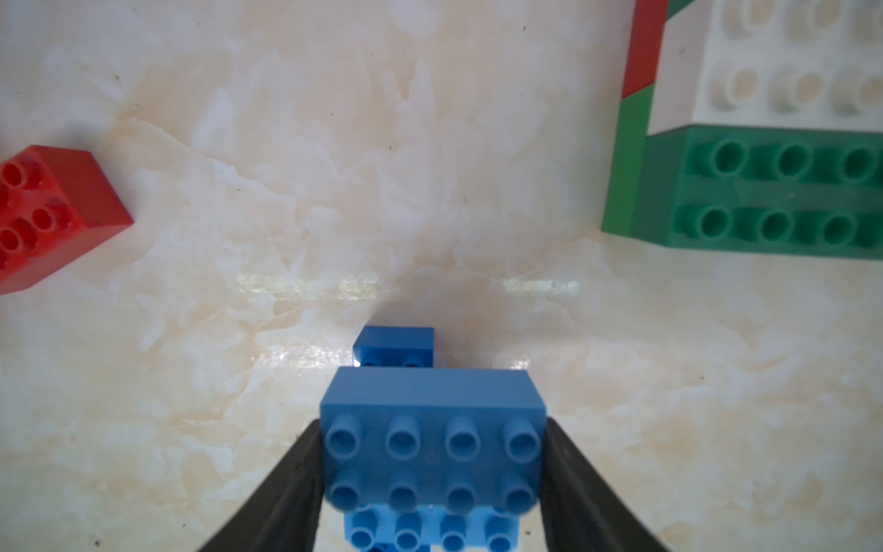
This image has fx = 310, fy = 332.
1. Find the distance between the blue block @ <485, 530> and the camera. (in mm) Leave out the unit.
93
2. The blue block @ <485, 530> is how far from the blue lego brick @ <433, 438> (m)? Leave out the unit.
0.037
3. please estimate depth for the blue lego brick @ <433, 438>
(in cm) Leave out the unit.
8.2
